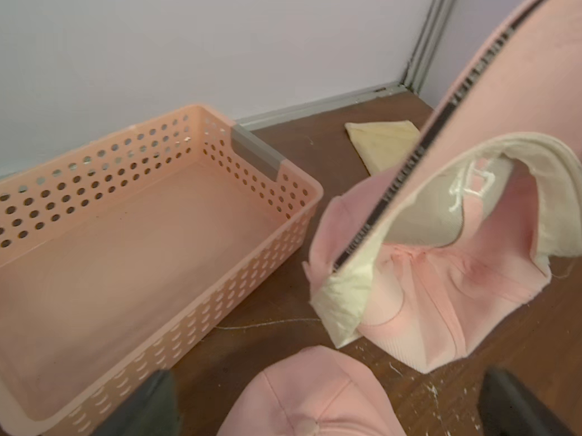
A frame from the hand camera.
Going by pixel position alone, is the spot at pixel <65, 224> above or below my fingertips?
The spot at pixel <65, 224> appears above the fingertips in the frame.

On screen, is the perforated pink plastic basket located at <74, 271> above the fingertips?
Yes.

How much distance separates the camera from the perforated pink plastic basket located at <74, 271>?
Its depth is about 36.7 cm.

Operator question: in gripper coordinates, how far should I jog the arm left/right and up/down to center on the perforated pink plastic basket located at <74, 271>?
Move 24.2 cm left and 16.4 cm down.

